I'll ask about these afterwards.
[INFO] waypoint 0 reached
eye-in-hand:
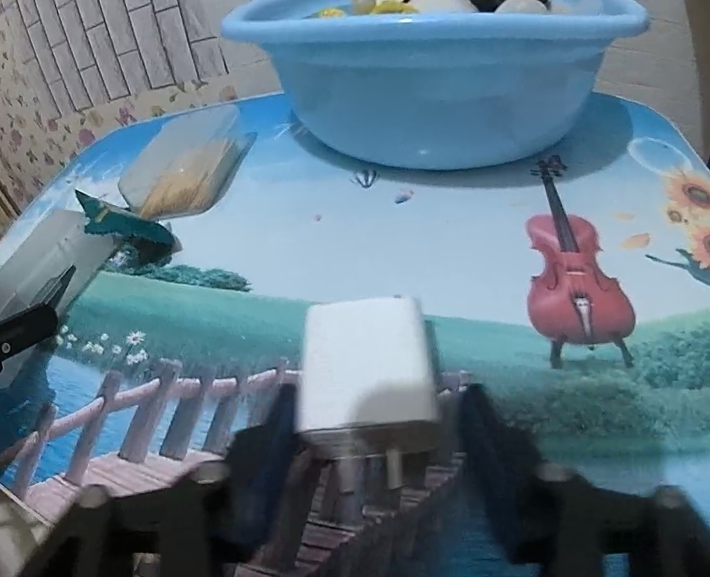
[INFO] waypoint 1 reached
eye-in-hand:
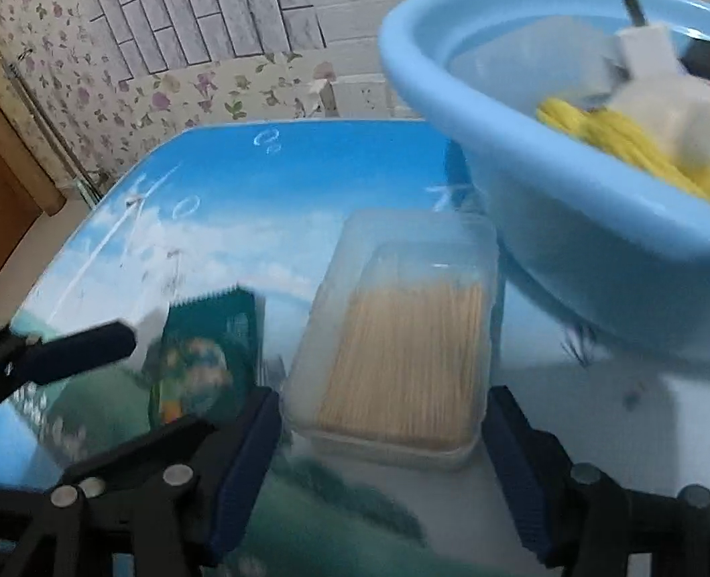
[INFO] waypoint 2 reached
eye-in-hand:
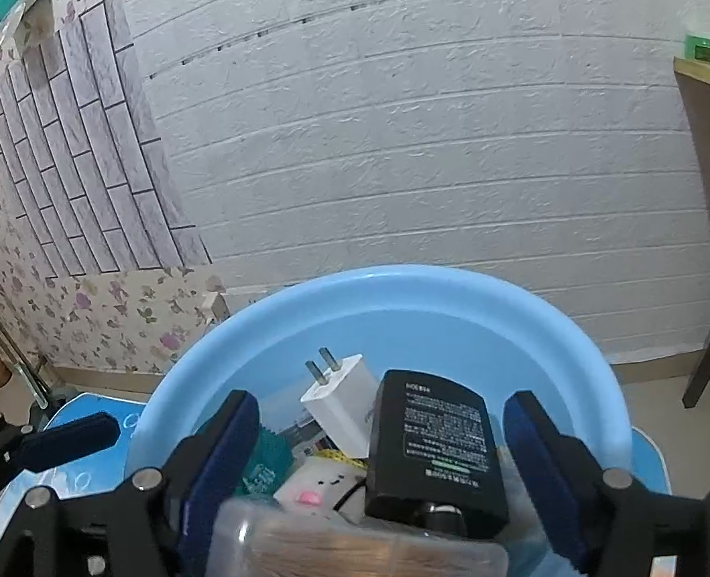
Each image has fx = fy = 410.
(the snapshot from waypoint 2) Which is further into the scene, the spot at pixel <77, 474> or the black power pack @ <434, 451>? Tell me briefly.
The spot at pixel <77, 474> sits farther back.
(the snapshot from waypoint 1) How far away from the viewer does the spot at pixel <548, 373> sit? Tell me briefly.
The spot at pixel <548, 373> sits about 13.5 cm away.
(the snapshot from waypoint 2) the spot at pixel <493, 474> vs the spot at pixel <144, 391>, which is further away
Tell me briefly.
The spot at pixel <144, 391>, by depth.
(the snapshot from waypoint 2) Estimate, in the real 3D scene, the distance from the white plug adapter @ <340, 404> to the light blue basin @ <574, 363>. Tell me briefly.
Best guess: 12.1 cm.
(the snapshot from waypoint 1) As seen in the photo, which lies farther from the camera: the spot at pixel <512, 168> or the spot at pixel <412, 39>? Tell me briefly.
It would be the spot at pixel <412, 39>.
